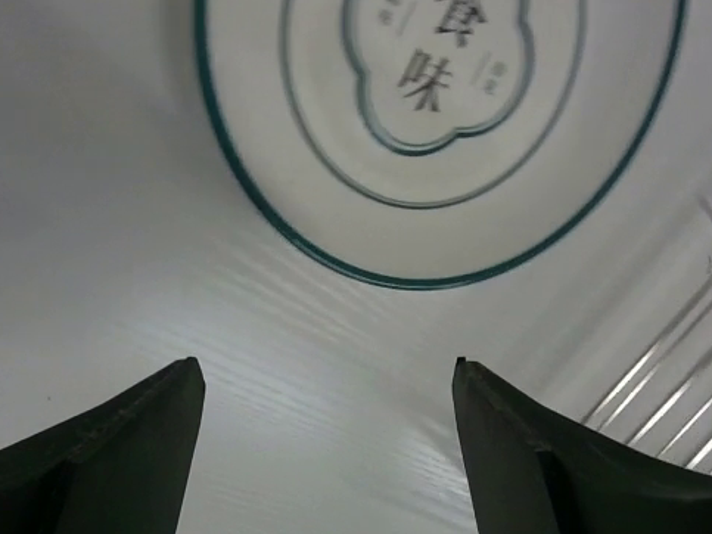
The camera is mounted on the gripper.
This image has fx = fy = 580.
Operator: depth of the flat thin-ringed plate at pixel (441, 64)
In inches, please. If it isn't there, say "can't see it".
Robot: 8.2
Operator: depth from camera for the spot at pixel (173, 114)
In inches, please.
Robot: 7.2
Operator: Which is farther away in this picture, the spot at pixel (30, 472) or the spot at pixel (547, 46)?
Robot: spot at pixel (547, 46)
